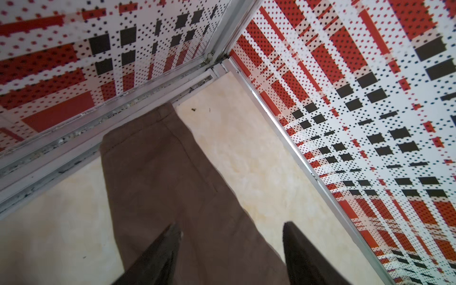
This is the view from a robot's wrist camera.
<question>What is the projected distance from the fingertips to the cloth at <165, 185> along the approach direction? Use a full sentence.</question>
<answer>The approach depth from the fingertips to the cloth at <165, 185> is about 105 millimetres.</answer>
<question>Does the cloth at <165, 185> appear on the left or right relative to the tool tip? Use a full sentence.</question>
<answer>For alignment with the cloth at <165, 185>, the direction of travel is left.</answer>
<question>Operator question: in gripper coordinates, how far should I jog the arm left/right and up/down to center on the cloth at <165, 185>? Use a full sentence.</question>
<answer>It's 87 millimetres left and 59 millimetres down in the gripper's frame.</answer>
